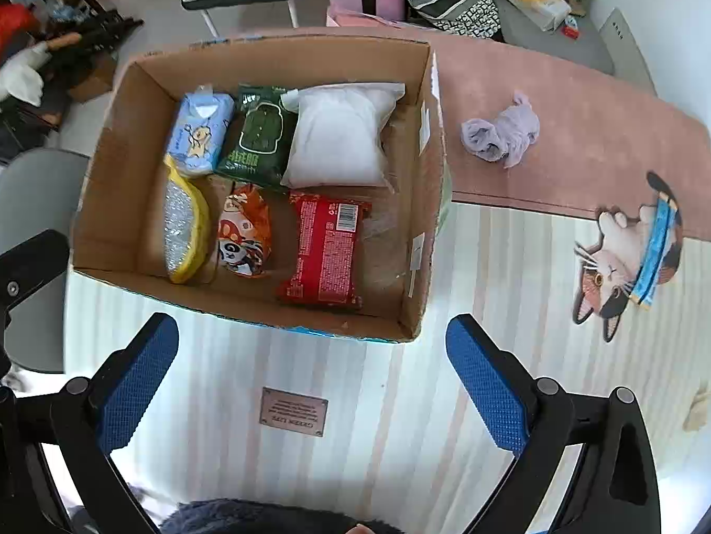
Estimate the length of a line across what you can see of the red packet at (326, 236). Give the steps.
Physical size ~ 9.7 cm
Edge pixels: (319, 303), (330, 198)
Size in the image = sqrt((330 - 319)**2 + (303 - 198)**2) = 106 px
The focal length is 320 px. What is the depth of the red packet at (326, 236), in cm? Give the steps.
Depth = focal length * physical size / size in the image = 320 * 9.7 / 106 = 29.3 cm
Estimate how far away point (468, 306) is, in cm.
29.1
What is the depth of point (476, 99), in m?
0.326
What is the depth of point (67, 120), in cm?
140.7
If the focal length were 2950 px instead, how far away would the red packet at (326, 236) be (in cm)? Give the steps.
Depth = focal length * physical size / size in the image = 2950 * 9.7 / 106 = 270.0 cm
